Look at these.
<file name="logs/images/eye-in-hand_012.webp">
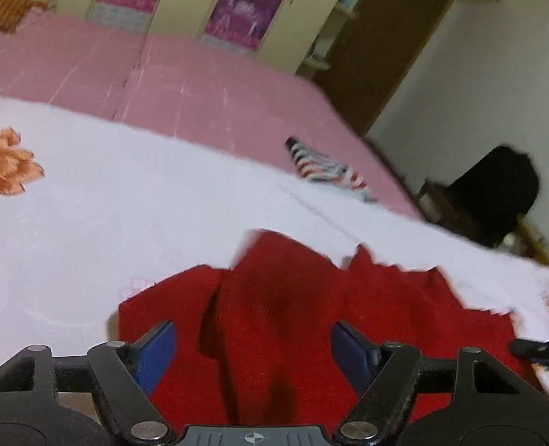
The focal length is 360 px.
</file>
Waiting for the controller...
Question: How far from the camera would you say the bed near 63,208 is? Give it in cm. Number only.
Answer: 19.0

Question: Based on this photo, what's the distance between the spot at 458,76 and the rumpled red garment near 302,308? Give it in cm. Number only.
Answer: 322.0

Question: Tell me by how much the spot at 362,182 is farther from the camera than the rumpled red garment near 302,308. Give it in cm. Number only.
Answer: 86.0

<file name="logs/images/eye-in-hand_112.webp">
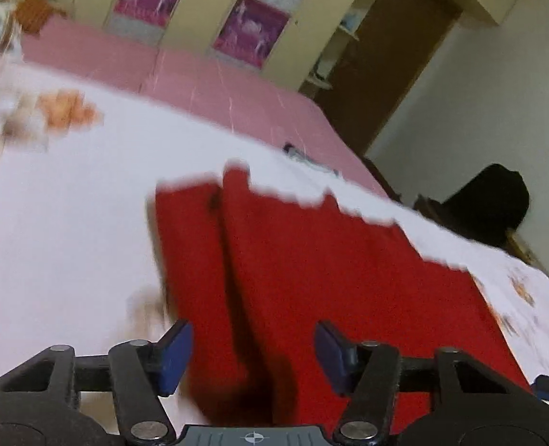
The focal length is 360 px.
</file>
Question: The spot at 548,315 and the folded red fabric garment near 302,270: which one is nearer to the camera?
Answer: folded red fabric garment near 302,270

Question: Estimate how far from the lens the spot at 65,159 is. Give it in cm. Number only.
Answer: 23.6

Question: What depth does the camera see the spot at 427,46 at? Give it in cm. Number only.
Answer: 297.1

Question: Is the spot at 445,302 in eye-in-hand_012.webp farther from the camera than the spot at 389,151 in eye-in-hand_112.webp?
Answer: No

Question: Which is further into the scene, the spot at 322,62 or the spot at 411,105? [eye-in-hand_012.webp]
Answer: spot at 411,105

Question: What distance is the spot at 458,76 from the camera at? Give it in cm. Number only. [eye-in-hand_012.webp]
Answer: 266.3

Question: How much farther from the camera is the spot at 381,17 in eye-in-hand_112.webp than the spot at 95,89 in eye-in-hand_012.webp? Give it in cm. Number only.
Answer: 180.5

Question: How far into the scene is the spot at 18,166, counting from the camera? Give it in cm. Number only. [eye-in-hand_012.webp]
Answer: 19.2

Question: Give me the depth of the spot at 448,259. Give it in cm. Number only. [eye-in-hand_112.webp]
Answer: 49.9

